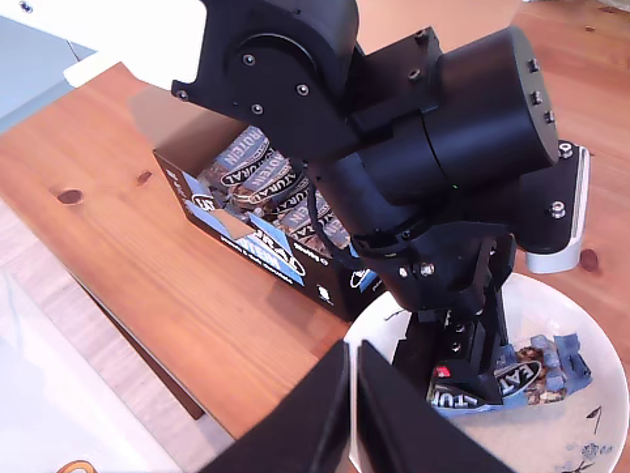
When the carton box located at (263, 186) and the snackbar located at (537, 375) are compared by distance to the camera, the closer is the snackbar.
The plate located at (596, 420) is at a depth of 38.4 centimetres.
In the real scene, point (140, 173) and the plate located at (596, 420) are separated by 53.1 centimetres, point to point.
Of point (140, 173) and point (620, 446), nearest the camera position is point (620, 446).
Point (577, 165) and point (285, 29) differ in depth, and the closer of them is point (285, 29).
